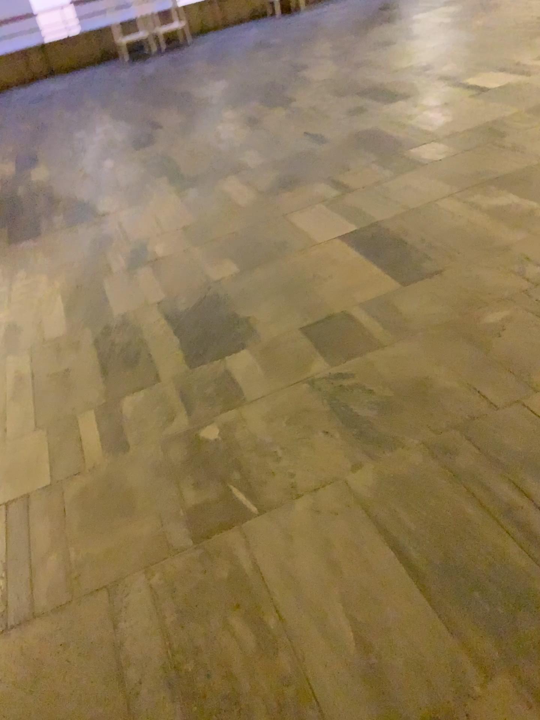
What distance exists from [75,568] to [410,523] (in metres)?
0.87

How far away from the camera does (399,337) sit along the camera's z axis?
208 cm

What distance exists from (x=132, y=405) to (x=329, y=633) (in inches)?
42.9

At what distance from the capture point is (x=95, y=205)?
13.0 feet

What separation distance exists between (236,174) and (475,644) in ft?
10.7

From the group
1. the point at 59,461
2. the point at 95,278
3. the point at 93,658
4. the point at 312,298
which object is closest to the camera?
the point at 93,658

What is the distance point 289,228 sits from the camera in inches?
119

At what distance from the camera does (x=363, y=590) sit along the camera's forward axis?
134 centimetres

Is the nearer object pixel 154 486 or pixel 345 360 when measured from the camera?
pixel 154 486

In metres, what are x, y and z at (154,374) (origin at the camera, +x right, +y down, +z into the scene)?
(-0.42, 0.08, 2.20)

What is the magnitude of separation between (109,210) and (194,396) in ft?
7.18

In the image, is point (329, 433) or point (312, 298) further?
point (312, 298)

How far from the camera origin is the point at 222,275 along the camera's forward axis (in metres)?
2.75

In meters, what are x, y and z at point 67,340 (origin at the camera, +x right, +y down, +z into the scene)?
(-0.86, -0.05, 2.55)

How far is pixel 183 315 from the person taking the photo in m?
2.53

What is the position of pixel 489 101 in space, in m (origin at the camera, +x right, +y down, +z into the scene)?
(1.53, -1.74, 4.13)

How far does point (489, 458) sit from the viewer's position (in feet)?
5.12

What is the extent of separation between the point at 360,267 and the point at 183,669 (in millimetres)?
1750

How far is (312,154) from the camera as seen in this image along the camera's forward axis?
395cm

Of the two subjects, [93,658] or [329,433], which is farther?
[329,433]

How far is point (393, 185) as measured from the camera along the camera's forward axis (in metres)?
3.21

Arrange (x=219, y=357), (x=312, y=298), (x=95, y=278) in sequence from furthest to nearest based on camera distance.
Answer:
(x=95, y=278), (x=312, y=298), (x=219, y=357)

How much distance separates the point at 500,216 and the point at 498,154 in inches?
32.1
